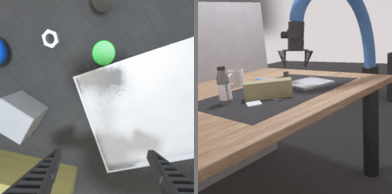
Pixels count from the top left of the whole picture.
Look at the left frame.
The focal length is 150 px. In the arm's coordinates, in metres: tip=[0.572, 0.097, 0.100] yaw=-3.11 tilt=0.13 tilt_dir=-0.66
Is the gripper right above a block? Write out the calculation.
Block: at (18, 116)
Where the gripper would land: (106, 119)
Gap right in the picture ≈ -0.115 m
Gap up in the picture ≈ 0.018 m
Picture right, in the arm's axes = (cos(yaw), sin(yaw)) = (cos(-3.11), sin(-3.11)) = (-1.000, -0.032)
Picture up, in the arm's axes = (-sin(yaw), cos(yaw)) = (0.032, -1.000)
Move = gap right × picture right + gap up × picture up = -0.115 × (-1.000, -0.032) + 0.018 × (0.032, -1.000) = (0.116, -0.014) m
Target = tip + move = (0.572, 0.097) + (0.116, -0.014) = (0.688, 0.083) m
Distance to move = √(0.116² + (-0.014)²) = 0.117 m
Lined up (within 0.02 m)? 0.117 ≥ 0.02, so no
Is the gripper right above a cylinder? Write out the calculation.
Cylinder: at (103, 52)
Where the gripper would land: (106, 119)
Gap right in the picture ≈ -0.007 m
Gap up in the picture ≈ 0.095 m
Picture right, in the arm's axes = (cos(yaw), sin(yaw)) = (cos(-3.11), sin(-3.11)) = (-1.000, -0.032)
Picture up, in the arm's axes = (-sin(yaw), cos(yaw)) = (0.032, -1.000)
Move = gap right × picture right + gap up × picture up = -0.007 × (-1.000, -0.032) + 0.095 × (0.032, -1.000) = (0.010, -0.095) m
Target = tip + move = (0.572, 0.097) + (0.010, -0.095) = (0.582, 0.002) m
Distance to move = √(0.010² + (-0.095)²) = 0.096 m
Lined up (within 0.02 m)? 0.096 ≥ 0.02, so no
